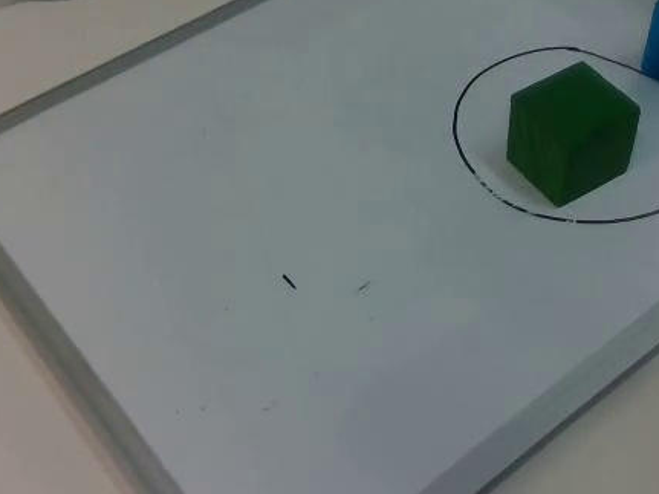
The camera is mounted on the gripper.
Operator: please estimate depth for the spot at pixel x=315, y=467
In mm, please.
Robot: Approximately 429 mm.
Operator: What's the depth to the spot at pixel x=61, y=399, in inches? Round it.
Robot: Approximately 19 in.
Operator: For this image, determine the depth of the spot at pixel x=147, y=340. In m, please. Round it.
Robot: Approximately 0.49 m.
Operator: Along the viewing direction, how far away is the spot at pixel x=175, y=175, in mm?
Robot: Approximately 572 mm.
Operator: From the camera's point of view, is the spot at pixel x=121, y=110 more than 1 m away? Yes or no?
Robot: No.
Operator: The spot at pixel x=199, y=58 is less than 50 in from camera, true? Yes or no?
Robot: Yes.
